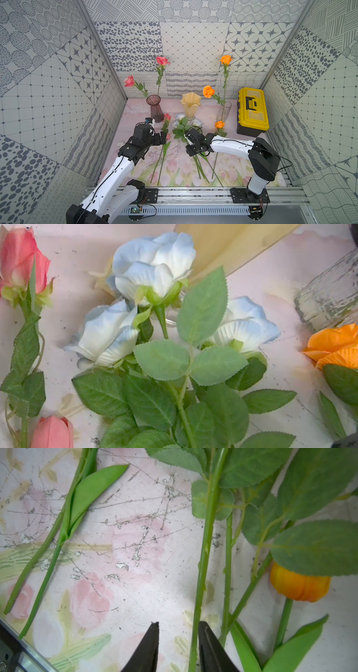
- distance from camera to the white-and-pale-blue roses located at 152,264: 0.277 m.
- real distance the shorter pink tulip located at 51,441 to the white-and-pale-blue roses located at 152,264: 0.158 m.
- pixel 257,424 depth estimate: 0.397 m.
